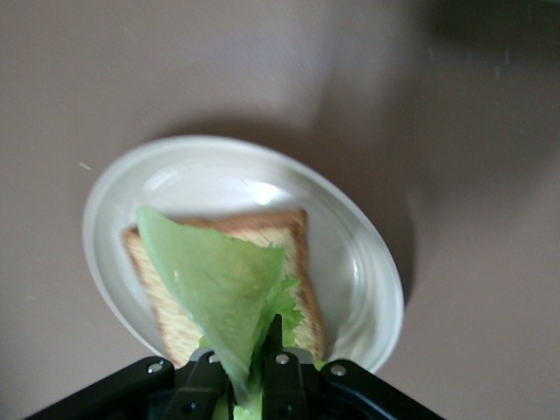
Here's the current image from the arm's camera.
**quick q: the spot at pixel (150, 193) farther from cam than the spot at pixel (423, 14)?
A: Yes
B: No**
A: Yes

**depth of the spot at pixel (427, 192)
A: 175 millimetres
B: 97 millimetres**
A: 175 millimetres

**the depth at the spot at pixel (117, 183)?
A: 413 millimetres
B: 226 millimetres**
B: 226 millimetres

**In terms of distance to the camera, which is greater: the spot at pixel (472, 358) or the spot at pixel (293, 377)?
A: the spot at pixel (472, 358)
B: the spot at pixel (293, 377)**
A: the spot at pixel (472, 358)

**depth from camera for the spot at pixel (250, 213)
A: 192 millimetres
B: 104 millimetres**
A: 192 millimetres

